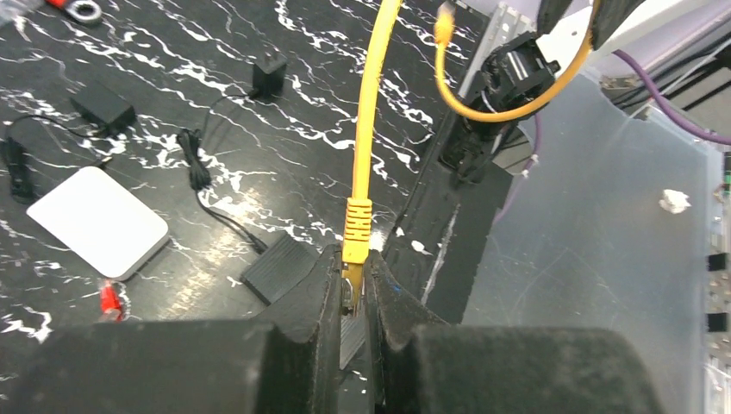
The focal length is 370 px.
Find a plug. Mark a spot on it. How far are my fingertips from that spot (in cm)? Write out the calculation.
Where the fingertips would meet: pixel (352, 255), depth ≈ 14.9 cm
Plug: pixel (270, 65), depth ≈ 43.8 cm
Forward = object depth - fingertip depth = 43.8 - 14.9 = 28.9 cm
Right of the fingertips ≈ -10.2 cm
Down from the fingertips ≈ -18.9 cm
Straight-line distance = sqrt(forward^2 + right^2 + down^2) = sqrt(28.9^2 + (-10.2)^2 + (-18.9)^2) = 36.0 cm
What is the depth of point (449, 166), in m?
0.525
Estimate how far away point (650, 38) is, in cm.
63.4
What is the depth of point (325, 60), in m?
0.528
